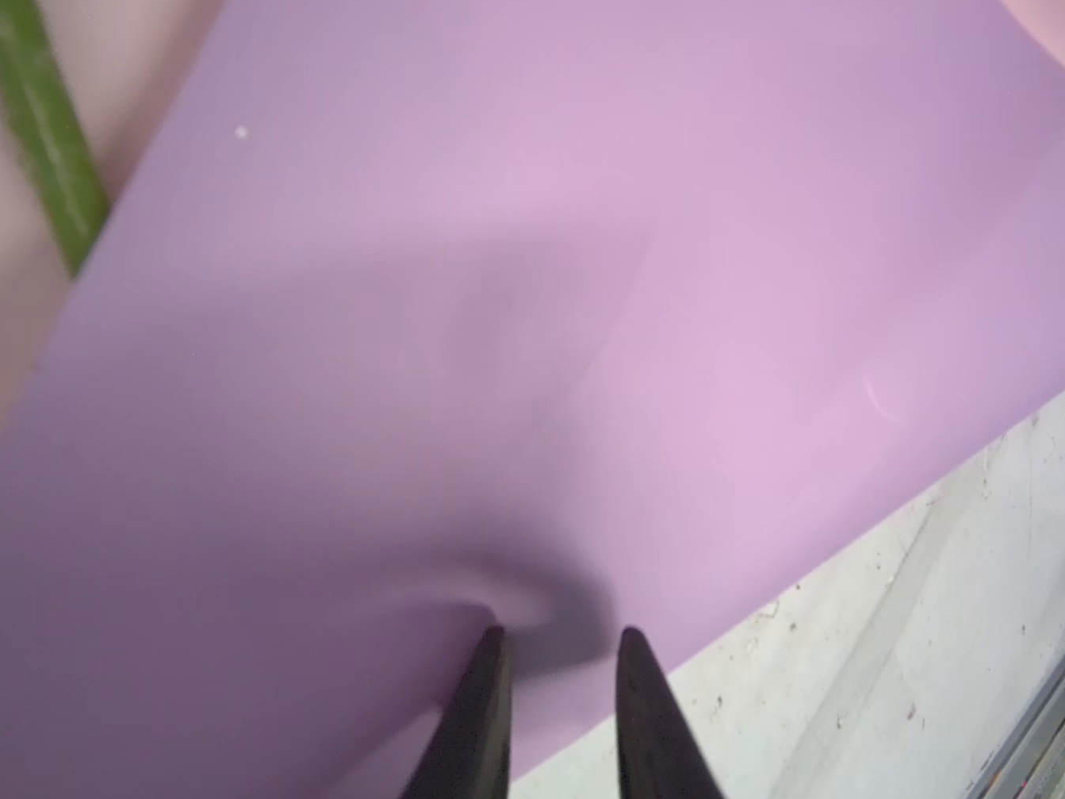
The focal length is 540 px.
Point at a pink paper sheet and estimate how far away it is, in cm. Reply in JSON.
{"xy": [627, 218], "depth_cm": 8.6}
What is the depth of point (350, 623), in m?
0.084
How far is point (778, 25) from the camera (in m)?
0.094
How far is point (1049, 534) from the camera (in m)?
0.233
